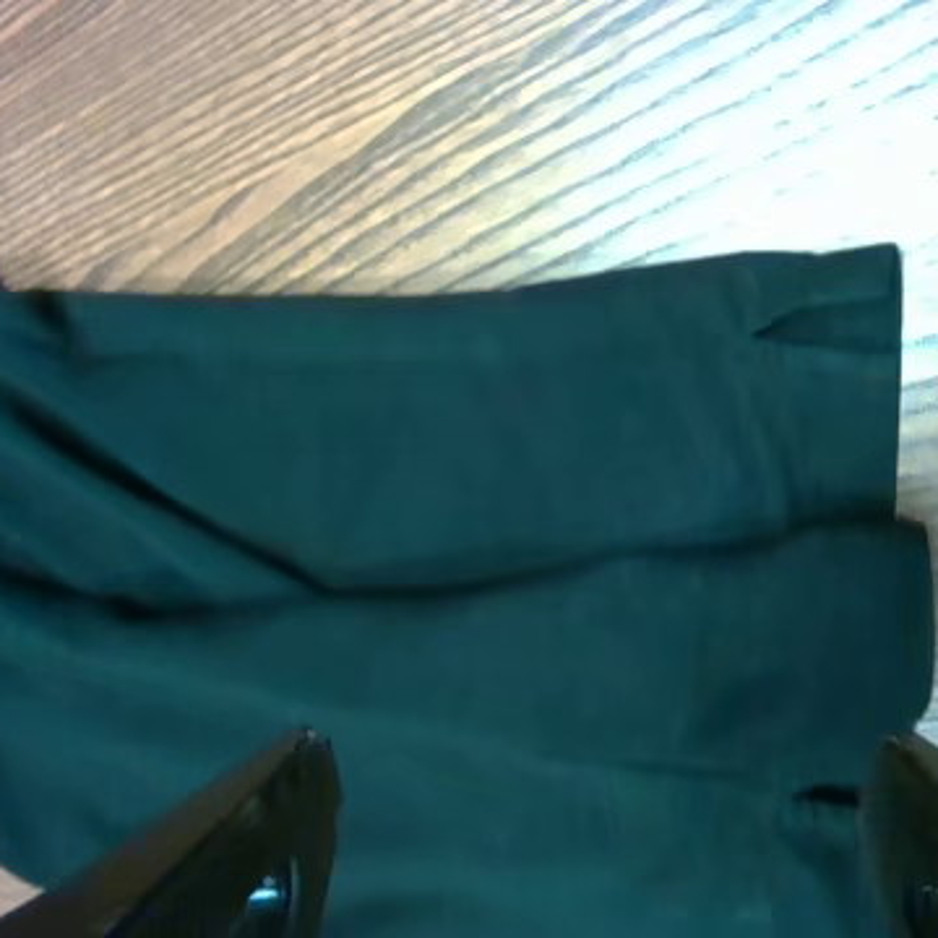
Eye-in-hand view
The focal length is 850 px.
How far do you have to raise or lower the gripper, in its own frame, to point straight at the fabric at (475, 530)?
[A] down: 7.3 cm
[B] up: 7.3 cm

A

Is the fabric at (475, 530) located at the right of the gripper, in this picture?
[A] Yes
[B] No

B

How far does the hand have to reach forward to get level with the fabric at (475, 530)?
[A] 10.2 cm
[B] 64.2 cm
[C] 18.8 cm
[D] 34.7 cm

C

